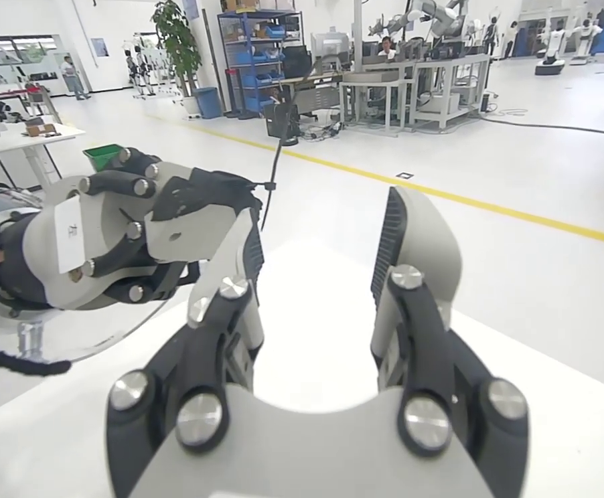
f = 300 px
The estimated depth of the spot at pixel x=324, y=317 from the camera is 0.50 m.
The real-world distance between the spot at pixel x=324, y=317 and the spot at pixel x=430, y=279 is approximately 0.42 m.
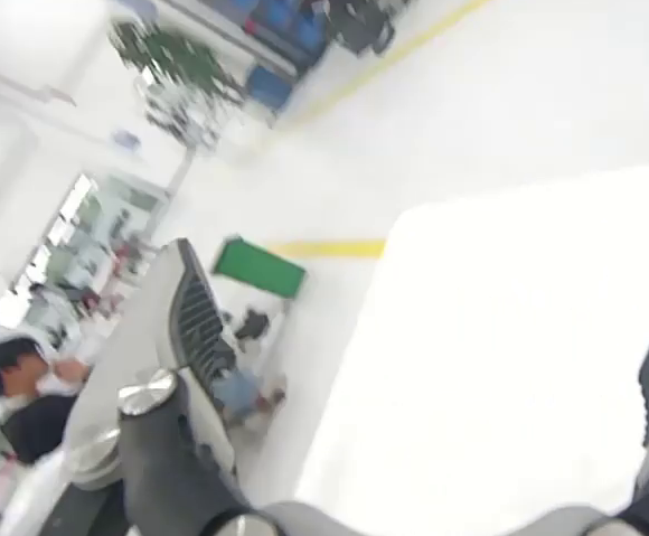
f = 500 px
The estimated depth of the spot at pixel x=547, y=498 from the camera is 0.39 m.
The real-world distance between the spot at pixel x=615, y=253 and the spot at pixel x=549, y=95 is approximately 1.52 m.
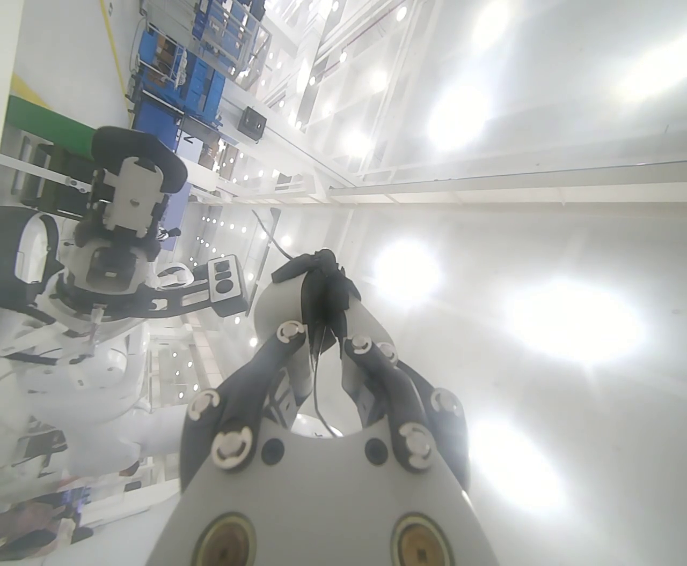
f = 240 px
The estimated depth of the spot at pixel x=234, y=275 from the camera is 0.25 m.
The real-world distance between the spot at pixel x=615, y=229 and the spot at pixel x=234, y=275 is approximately 2.67 m.
